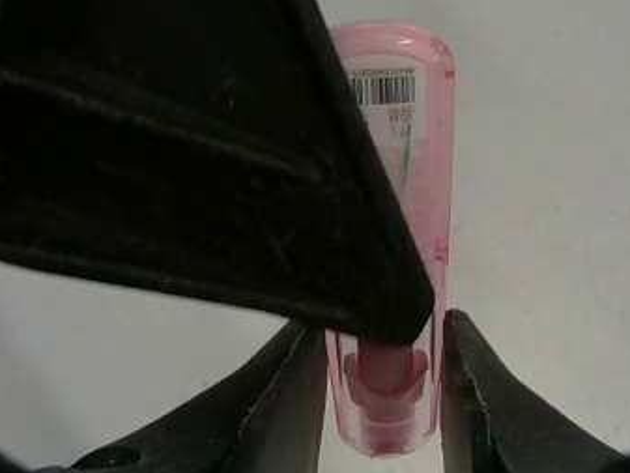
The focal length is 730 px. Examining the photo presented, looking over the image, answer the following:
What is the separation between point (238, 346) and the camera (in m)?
0.320

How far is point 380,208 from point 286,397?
0.033 meters

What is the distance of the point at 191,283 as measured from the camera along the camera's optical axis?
11.0 cm

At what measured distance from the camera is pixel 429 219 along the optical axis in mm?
129

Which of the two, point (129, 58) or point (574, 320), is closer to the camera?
point (129, 58)

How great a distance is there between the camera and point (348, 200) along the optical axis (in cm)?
11.3

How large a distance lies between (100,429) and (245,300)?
0.219 m

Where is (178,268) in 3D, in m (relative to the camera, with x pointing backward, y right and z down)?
(-0.109, -0.019, 0.005)

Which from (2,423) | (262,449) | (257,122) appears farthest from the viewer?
(2,423)

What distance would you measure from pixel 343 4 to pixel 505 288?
0.578ft

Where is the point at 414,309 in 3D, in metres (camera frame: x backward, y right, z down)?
(-0.123, 0.017, 0.012)

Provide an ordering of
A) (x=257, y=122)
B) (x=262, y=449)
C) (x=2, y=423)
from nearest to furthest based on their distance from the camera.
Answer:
(x=262, y=449) < (x=257, y=122) < (x=2, y=423)

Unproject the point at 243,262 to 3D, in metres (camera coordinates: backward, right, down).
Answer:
(-0.112, -0.010, 0.004)

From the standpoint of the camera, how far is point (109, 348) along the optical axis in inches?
12.63

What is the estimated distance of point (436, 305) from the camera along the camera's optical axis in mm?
142

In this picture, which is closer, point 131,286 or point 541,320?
point 131,286

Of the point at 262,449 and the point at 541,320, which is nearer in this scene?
the point at 262,449

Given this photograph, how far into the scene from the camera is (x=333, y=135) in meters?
0.109

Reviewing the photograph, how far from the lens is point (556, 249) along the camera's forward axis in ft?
1.095

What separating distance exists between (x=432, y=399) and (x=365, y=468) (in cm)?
16.4

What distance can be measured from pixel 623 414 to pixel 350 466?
0.120 metres

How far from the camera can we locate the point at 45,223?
0.334 ft
